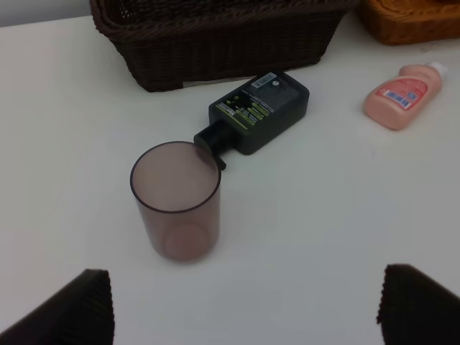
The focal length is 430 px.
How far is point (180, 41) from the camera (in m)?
0.468
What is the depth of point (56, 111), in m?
0.512
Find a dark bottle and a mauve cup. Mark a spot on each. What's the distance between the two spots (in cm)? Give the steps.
Dark bottle: pixel (255, 111), depth: about 45.8 cm
Mauve cup: pixel (176, 198), depth: about 38.8 cm
Gap in the image plane: about 11.5 cm
Depth gap = 45.8 - 38.8 = 7.0 cm
Distance = sqrt(gap in the image plane^2 + depth gap^2) = sqrt(11.5^2 + 7.0^2) = 13.5 cm
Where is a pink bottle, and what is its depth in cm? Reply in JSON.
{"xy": [399, 97], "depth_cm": 47.9}
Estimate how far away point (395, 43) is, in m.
0.586
